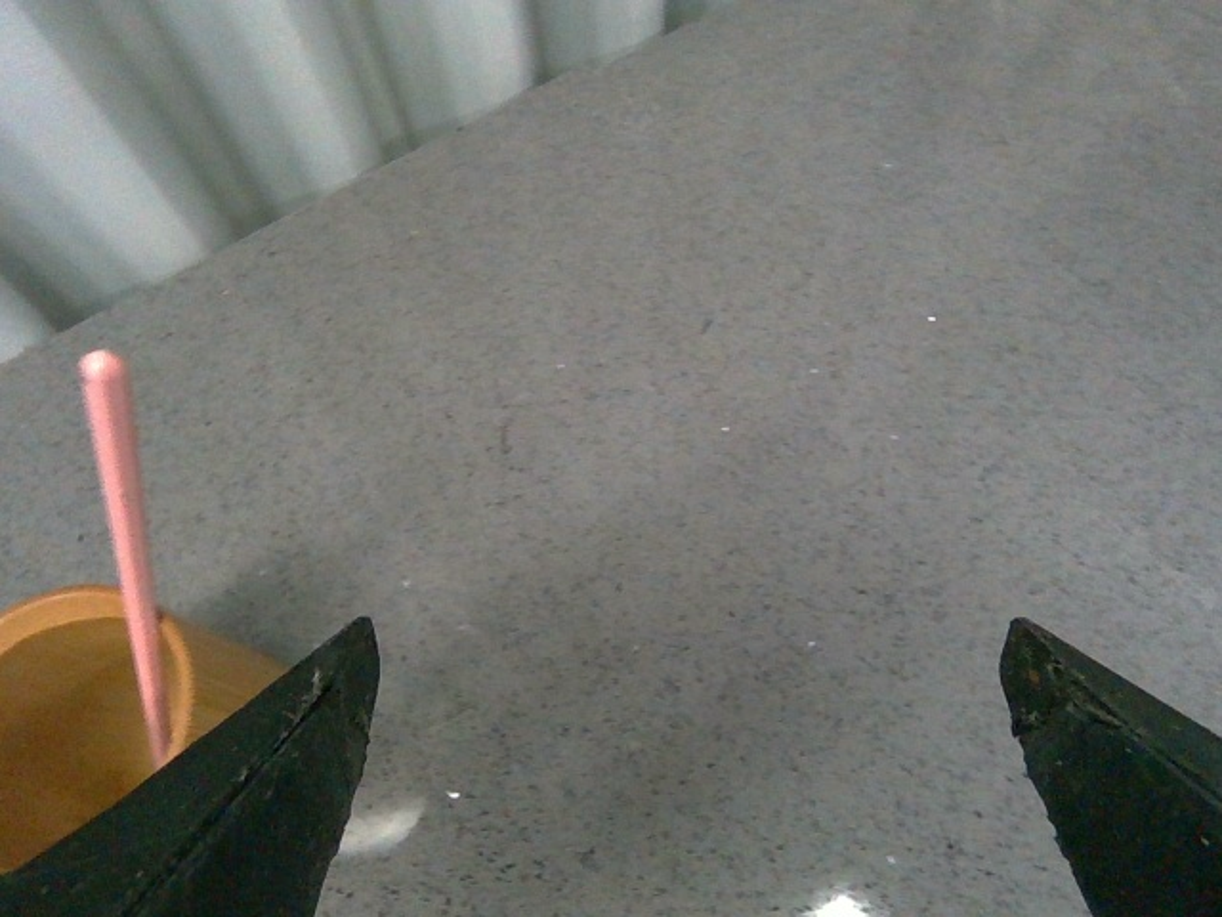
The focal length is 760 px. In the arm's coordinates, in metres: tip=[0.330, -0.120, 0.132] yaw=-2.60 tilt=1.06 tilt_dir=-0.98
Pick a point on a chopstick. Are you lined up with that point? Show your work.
Chopstick: at (125, 537)
Spot straight below the gripper: (676, 820)
Error right in the image ≈ -0.130 m
Error up in the image ≈ 0.044 m
Image right, in the arm's axes = (cos(yaw), sin(yaw)) = (cos(-2.60), sin(-2.60)) = (-0.857, -0.516)
Image up, in the arm's axes = (-sin(yaw), cos(yaw)) = (0.516, -0.857)
Move = error right · image right + error up · image up = -0.130 · (-0.857, -0.516) + 0.044 · (0.516, -0.857) = (0.134, 0.029) m
Goal = tip + move = (0.330, -0.120) + (0.134, 0.029) = (0.464, -0.091) m
Length of the move = √(0.134² + 0.029²) = 0.137 m
Lined up (within 0.02 m)? 0.137 ≥ 0.02, so no
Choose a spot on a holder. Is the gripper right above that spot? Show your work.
Holder: at (67, 717)
Spot straight below the gripper: (676, 820)
Error right in the image ≈ -0.199 m
Error up in the image ≈ 0.020 m
Image right, in the arm's axes = (cos(yaw), sin(yaw)) = (cos(-2.60), sin(-2.60)) = (-0.857, -0.516)
Image up, in the arm's axes = (-sin(yaw), cos(yaw)) = (0.516, -0.857)
Move = error right · image right + error up · image up = -0.199 · (-0.857, -0.516) + 0.020 · (0.516, -0.857) = (0.181, 0.086) m
Goal = tip + move = (0.330, -0.120) + (0.181, 0.086) = (0.511, -0.034) m
Length of the move = √(0.181² + 0.086²) = 0.200 m
Lined up (within 0.02 m)? 0.200 ≥ 0.02, so no
